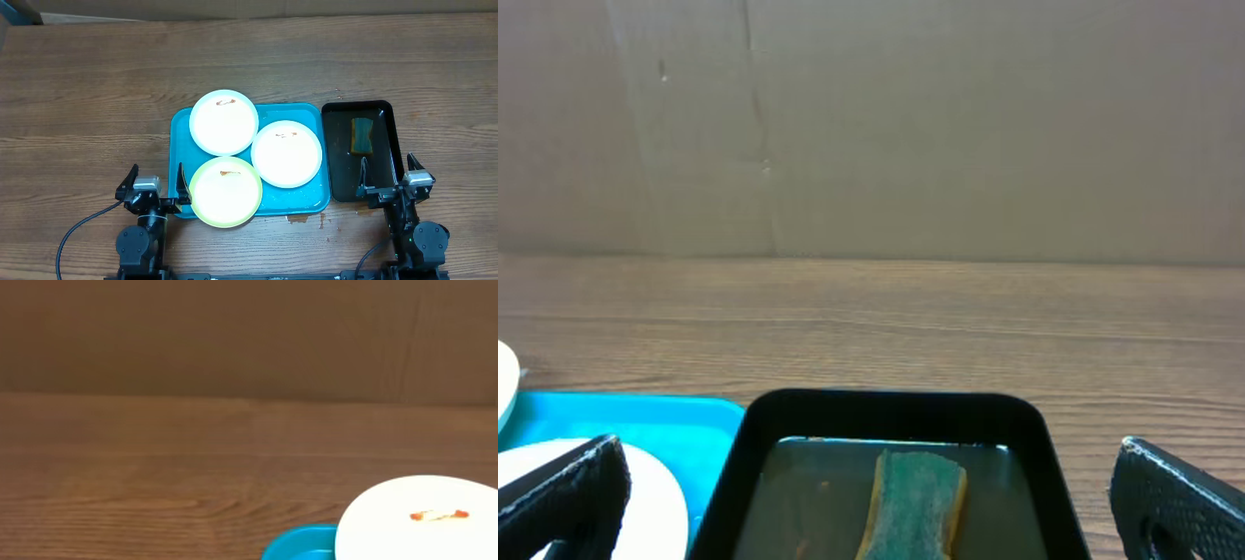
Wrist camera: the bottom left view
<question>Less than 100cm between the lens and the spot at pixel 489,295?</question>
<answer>Yes</answer>
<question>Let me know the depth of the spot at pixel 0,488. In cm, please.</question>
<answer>42.8cm</answer>
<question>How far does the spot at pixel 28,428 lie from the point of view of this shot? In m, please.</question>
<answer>0.544m</answer>
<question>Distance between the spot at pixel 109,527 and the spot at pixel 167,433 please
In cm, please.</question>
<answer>17.5cm</answer>
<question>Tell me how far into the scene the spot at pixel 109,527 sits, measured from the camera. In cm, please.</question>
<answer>36.9cm</answer>
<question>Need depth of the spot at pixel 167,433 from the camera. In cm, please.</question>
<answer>52.5cm</answer>
